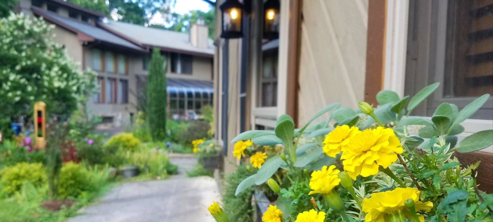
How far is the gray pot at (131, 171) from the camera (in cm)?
559.4
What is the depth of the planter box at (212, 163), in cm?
534.0
